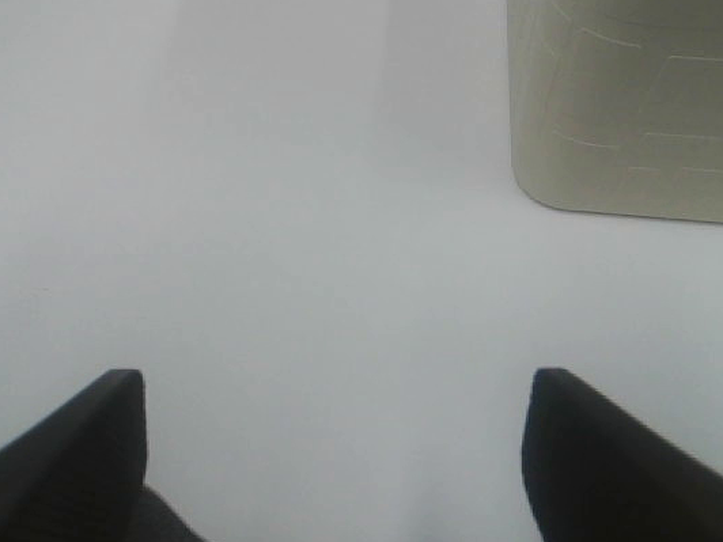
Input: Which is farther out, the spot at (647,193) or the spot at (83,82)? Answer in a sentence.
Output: Between the spot at (647,193) and the spot at (83,82), the greater distance from the camera belongs to the spot at (83,82).
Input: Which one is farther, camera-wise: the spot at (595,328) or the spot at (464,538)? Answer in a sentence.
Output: Between the spot at (595,328) and the spot at (464,538), the object deeper in the scene is the spot at (595,328).
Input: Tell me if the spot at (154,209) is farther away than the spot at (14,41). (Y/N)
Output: N
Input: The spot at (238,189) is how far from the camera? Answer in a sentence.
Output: From the lens, the spot at (238,189) is about 40.2 centimeters away.
